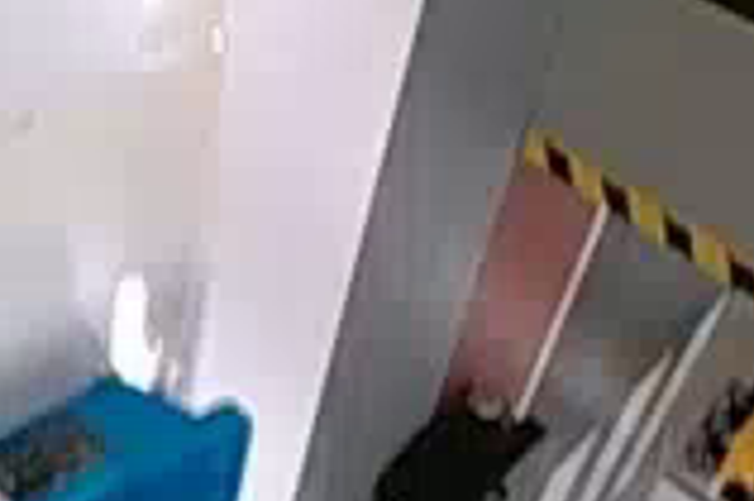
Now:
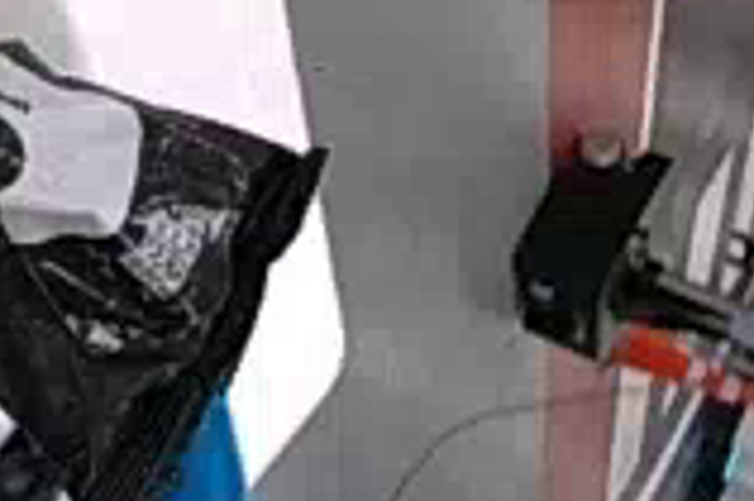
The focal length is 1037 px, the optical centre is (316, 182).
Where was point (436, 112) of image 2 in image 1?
[356, 328]
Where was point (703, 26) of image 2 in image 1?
[605, 307]
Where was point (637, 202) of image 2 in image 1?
[505, 461]
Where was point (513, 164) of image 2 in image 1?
[408, 389]
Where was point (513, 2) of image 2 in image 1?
[452, 249]
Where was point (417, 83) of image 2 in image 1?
[348, 299]
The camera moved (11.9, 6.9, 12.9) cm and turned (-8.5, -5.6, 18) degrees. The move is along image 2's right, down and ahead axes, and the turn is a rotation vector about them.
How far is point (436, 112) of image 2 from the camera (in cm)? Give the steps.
Match in image 1: (356, 328)
Lens distortion: small
Corrected for the turn = (356, 328) rotated by (8.5, 5.6, -18) degrees = (475, 141)
Shift in x = 475 - 436 = 39 px
Pixels from centre = 475 - 316 = 159 px
Depth = (focal length * move right - pixels from centre * move ahead) / shift = (1037 * 11.9 - 159 * 12.9) / 39 = (12340.3 - 2051.1) / 39 = 10289.2 / 39 = 263.8 cm
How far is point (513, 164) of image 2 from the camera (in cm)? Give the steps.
Match in image 1: (408, 389)
Lens distortion: small
Corrected for the turn = (408, 389) rotated by (8.5, 5.6, -18) degrees = (543, 183)
Shift in x = 543 - 513 = 30 px
Pixels from centre = 543 - 316 = 227 px
Depth = (focal length * move right - pixels from centre * move ahead) / shift = (1037 * 11.9 - 227 * 12.9) / 30 = (12340.3 - 2928.3) / 30 = 9412 / 30 = 313.7 cm
